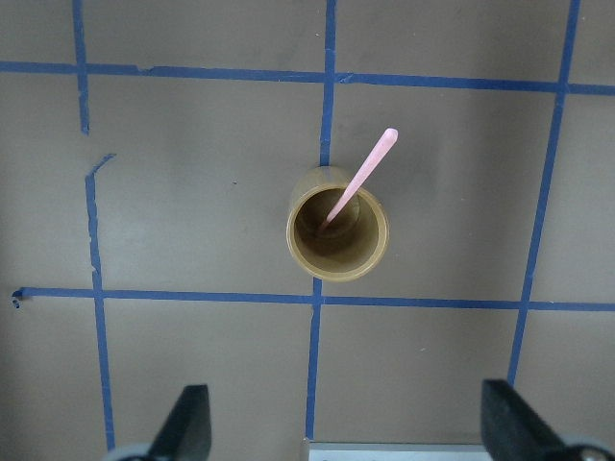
<question>The spot at pixel (171, 48) — depth?</question>
<answer>About 17.1 inches</answer>
<question>Can you estimate how far the spot at pixel (315, 225) is from the spot at pixel (101, 289)?</question>
<answer>About 9.8 inches</answer>
<question>If I'm looking through this camera, how far away is the spot at pixel (263, 83)?</question>
<answer>About 17.5 inches</answer>
<question>What's the depth of the spot at pixel (315, 225) in this frame?</question>
<answer>About 18.4 inches</answer>
<question>Depth of the spot at pixel (334, 26) from the viewer?</question>
<answer>About 17.0 inches</answer>
